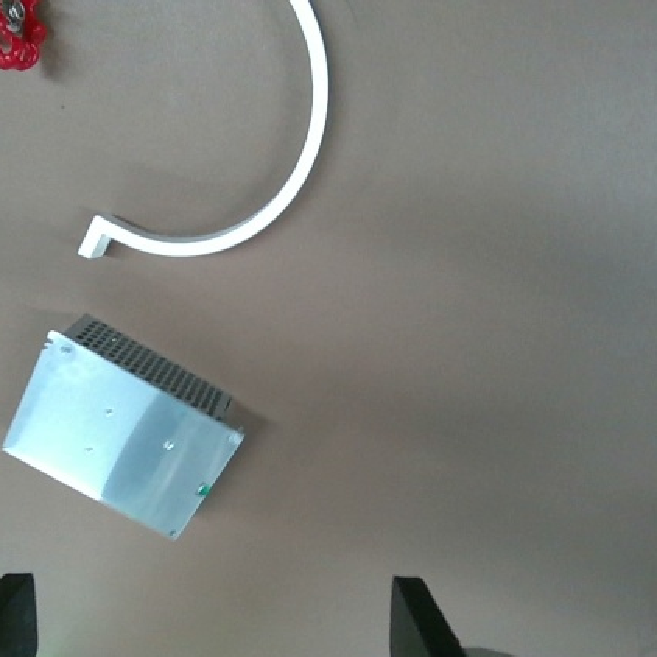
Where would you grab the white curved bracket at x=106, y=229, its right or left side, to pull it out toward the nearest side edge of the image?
Left.

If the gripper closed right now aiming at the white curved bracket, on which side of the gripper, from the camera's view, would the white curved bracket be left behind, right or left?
Left.

